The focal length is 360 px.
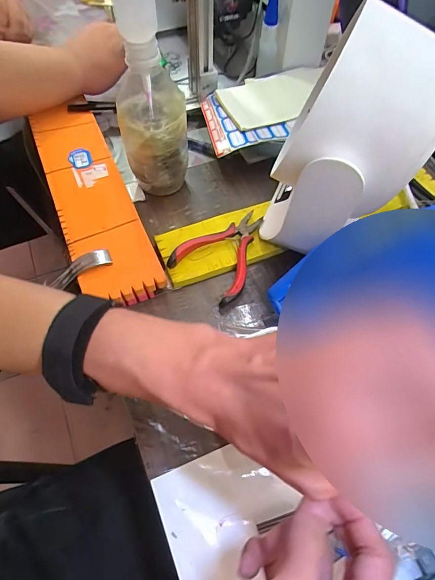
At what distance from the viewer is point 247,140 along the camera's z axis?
0.438m

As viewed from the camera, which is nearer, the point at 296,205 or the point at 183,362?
the point at 183,362

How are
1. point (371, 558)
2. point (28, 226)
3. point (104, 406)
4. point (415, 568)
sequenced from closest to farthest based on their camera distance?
point (371, 558) < point (415, 568) < point (28, 226) < point (104, 406)

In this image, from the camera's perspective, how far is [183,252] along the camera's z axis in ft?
1.248

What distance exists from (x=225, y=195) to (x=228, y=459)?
303mm

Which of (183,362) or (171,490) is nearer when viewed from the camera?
(183,362)

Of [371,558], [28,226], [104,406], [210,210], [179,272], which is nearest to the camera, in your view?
[371,558]

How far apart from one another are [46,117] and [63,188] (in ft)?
0.418

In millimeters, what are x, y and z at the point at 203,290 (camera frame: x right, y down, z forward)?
(-15, 1, 384)

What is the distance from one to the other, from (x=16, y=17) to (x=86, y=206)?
1.229 ft

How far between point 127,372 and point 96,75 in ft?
1.511

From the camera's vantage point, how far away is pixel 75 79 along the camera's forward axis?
488 mm

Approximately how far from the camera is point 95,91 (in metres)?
0.517

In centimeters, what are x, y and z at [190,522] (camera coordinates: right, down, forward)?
(-2.1, 17.9, 28.2)

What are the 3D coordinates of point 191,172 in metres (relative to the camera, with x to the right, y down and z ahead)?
(-0.033, -0.152, 0.474)

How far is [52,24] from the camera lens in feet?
2.359

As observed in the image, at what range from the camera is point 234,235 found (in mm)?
396

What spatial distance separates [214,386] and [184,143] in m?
0.309

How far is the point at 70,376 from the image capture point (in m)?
0.217

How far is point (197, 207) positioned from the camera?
448mm

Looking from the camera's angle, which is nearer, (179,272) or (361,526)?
(361,526)

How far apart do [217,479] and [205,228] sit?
25.2 centimetres

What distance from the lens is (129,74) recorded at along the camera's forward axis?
13.65 inches
